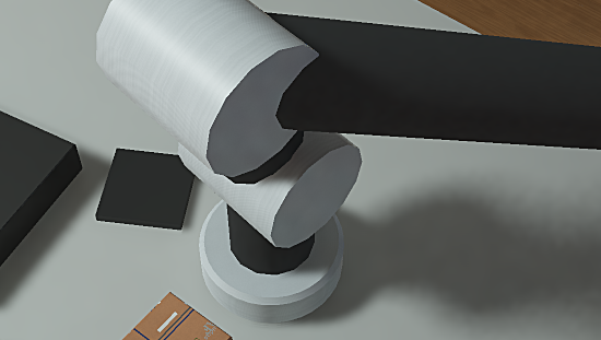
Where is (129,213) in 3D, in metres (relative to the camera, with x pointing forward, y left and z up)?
(0.741, 0.134, -0.034)

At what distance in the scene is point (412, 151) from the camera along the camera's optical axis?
79.2cm

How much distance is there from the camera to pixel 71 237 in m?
0.737

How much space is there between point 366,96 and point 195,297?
0.897ft

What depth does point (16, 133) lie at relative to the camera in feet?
2.475

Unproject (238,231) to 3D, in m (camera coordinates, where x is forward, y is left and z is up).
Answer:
(0.647, 0.042, -0.042)

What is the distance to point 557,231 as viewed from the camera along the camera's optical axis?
74.5 centimetres

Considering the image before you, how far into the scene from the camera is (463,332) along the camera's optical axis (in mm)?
690

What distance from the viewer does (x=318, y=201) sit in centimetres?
60.4

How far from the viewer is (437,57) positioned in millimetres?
508

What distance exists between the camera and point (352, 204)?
758mm

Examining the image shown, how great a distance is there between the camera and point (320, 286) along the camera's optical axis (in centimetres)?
67.7

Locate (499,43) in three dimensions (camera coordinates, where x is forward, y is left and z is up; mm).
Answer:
(528, -114, 72)
